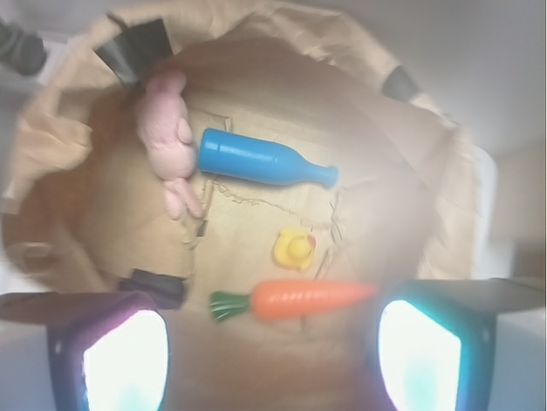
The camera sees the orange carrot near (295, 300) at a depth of 0.209 metres.
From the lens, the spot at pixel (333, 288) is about 0.211 metres away.
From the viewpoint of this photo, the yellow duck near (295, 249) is 0.212 metres away.
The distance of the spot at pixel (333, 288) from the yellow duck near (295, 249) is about 0.042 metres.
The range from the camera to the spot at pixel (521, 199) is 0.207 metres.
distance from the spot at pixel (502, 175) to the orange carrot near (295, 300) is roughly 0.214 metres
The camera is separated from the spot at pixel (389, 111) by 0.172 metres.
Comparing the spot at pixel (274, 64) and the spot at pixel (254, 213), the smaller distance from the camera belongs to the spot at pixel (274, 64).
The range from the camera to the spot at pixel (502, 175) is 0.233 metres.
